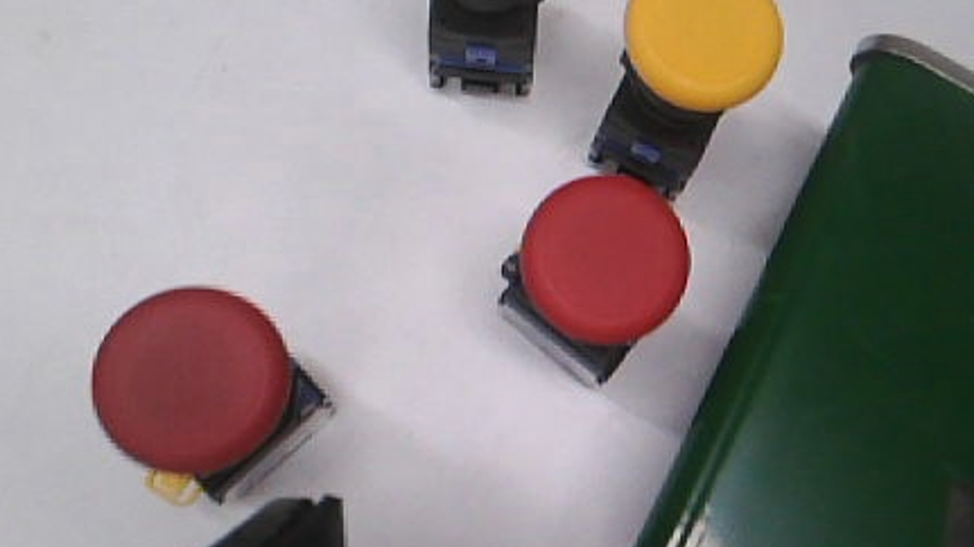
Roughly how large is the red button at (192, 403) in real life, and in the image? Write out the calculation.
Physical size ≈ 3.8 cm
Edge pixels: (192, 288), (192, 473)
Size in pixels = 473 − 288 = 185 px
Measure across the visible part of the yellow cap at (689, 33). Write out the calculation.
Physical size ≈ 3.7 cm
Edge pixels: (627, 33), (783, 33)
Size in pixels = 783 − 627 = 156 px
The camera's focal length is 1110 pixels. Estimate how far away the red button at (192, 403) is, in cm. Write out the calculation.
Distance = focal length × physical size / size in pixels = 1110 × 3.8 / 185 = 22.8 cm
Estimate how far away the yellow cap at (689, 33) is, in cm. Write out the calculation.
Distance = focal length × physical size / size in pixels = 1110 × 3.7 / 156 = 26.3 cm
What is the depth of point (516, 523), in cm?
30.5
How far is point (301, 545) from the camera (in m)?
0.103
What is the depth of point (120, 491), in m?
0.292
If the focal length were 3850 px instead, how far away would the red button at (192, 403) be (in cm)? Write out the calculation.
Distance = focal length × physical size / size in pixels = 3850 × 3.8 / 185 = 79.1 cm
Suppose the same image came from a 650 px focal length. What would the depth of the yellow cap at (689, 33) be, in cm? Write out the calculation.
Distance = focal length × physical size / size in pixels = 650 × 3.7 / 156 = 15.4 cm
